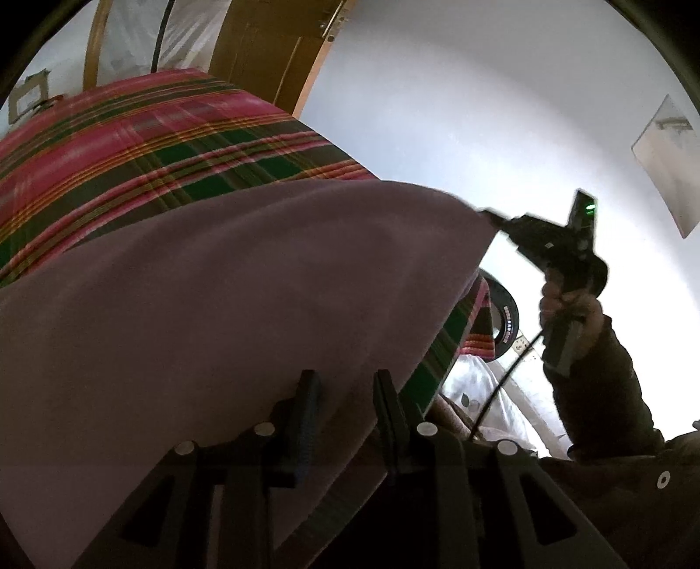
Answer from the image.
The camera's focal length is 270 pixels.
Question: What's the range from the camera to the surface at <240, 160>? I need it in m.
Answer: Around 0.22 metres.

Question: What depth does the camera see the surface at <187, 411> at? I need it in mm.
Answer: Around 95 millimetres.

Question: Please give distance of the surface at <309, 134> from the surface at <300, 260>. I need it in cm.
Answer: Around 25 centimetres.

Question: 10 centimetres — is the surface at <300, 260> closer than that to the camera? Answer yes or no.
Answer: No.

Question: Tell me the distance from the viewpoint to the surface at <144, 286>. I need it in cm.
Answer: Around 11 centimetres.

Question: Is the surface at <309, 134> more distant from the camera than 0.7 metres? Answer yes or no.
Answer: No.

